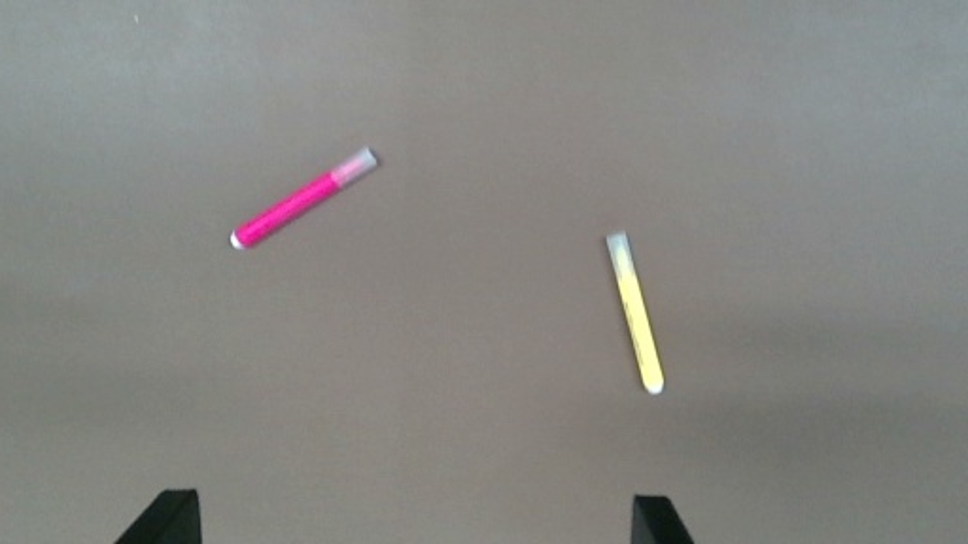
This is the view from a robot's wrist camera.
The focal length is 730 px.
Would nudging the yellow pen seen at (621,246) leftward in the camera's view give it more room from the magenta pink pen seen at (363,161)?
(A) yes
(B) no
(B) no
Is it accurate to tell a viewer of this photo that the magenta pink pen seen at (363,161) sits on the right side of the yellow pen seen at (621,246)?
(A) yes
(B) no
(B) no
